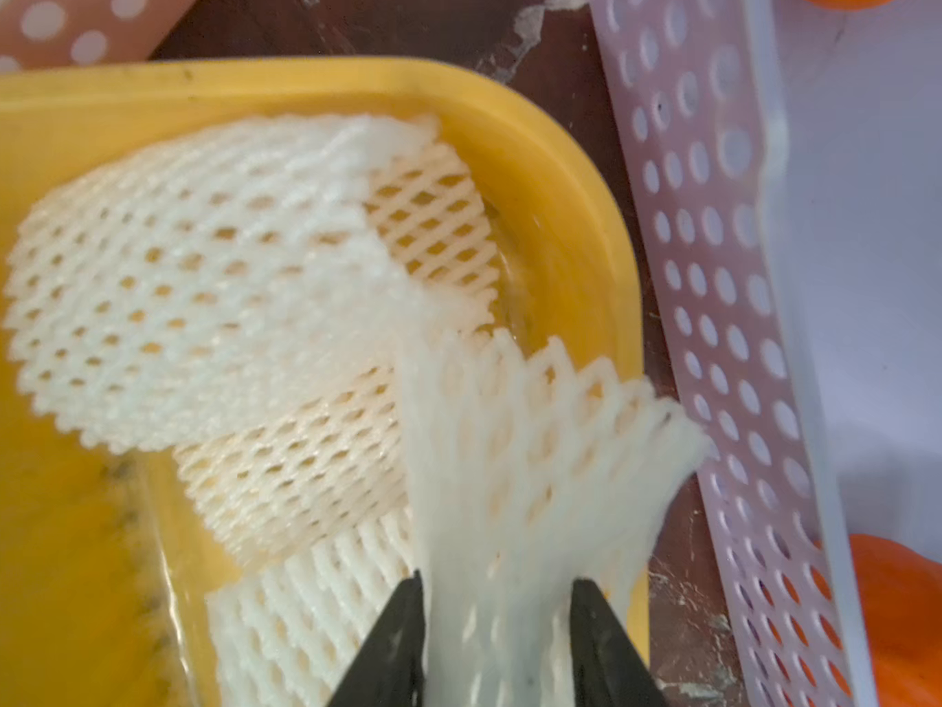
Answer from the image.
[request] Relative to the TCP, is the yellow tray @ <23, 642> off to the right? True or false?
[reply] False.
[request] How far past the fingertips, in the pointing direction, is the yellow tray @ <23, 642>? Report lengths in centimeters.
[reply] 1.0 centimeters.
